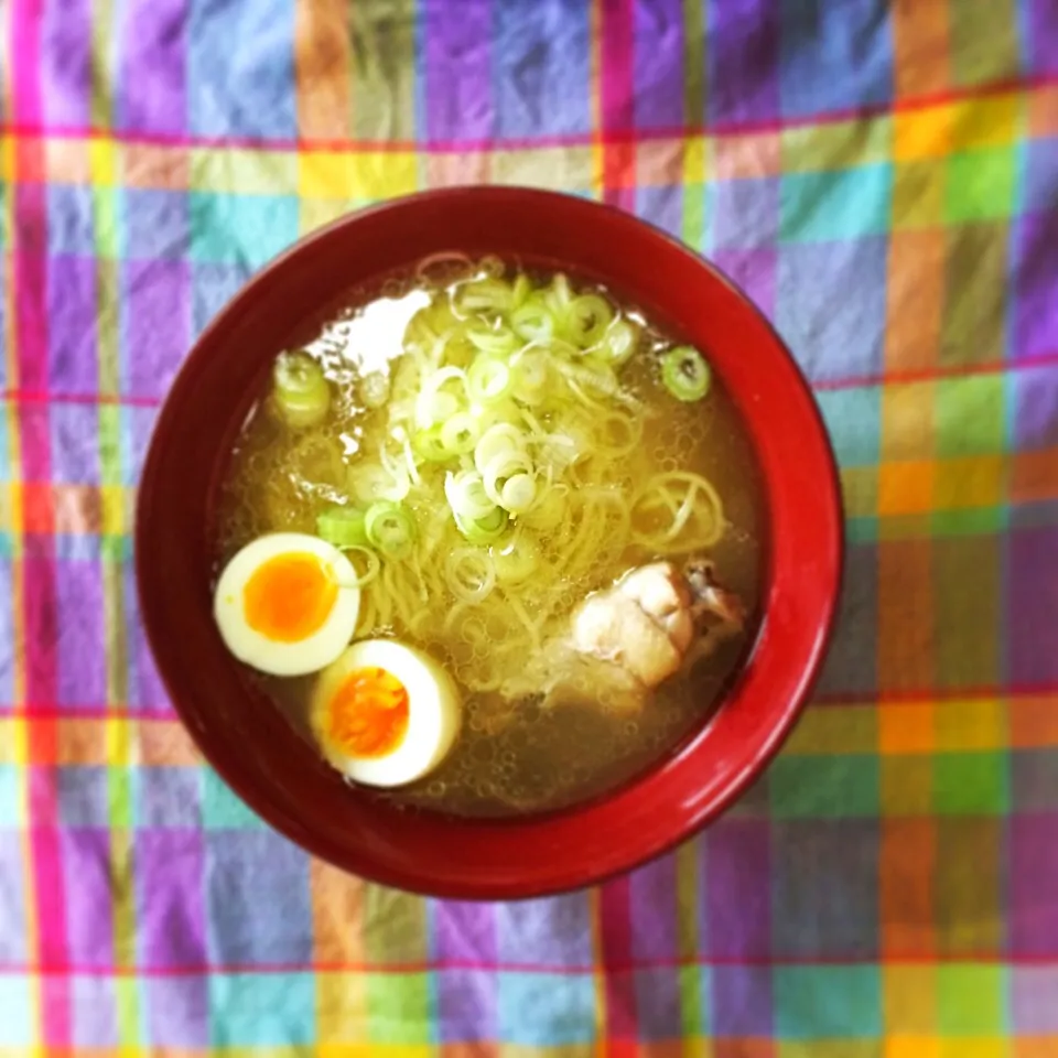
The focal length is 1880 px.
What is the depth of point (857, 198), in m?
0.61
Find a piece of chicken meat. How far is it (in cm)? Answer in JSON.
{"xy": [634, 636], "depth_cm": 55.2}
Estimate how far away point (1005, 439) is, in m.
0.61
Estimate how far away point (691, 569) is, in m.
0.57
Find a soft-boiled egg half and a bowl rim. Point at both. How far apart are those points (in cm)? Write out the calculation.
Soft-boiled egg half: pixel (385, 713), depth ≈ 56.1 cm
Bowl rim: pixel (508, 824), depth ≈ 57.1 cm
Offset across the image ≈ 5.1 cm
Depth offset = 57.1 - 56.1 = 1.0 cm
Distance = √(offset across the image² + depth offset²) = √(5.1² + 1.0²) = 5.2 cm
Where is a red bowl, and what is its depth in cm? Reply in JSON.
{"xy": [268, 733], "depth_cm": 57.1}
